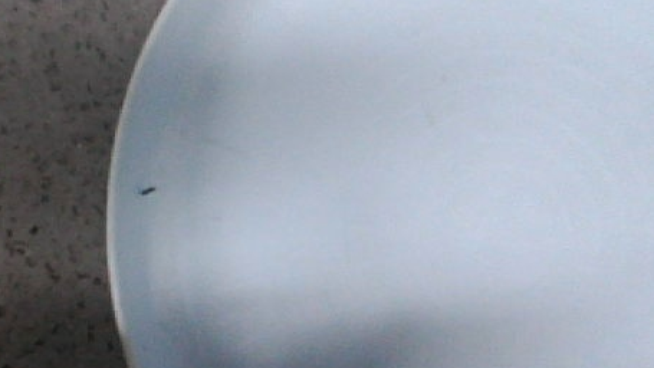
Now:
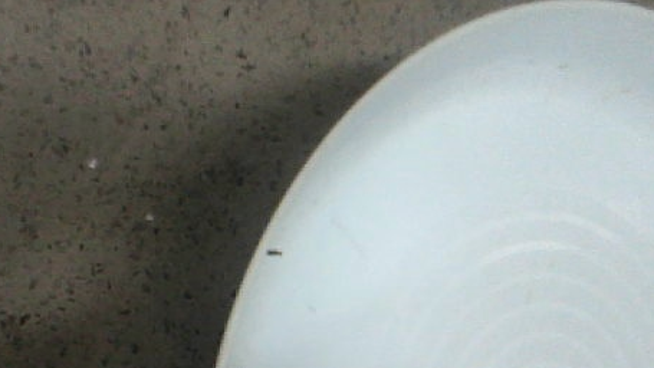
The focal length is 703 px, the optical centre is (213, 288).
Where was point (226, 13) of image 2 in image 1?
out of view
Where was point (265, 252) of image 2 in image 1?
moved
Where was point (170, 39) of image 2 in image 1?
out of view
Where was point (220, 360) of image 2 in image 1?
moved
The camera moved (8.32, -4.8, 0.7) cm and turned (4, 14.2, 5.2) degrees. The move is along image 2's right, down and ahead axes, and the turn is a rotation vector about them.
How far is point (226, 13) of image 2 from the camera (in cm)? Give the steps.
Same point in image 1: out of view, so can't triangulate
Depth ~ 20.7 cm
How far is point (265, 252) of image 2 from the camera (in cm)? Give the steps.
Same point in image 1: it moved, so can't triangulate
Depth ~ 14.3 cm
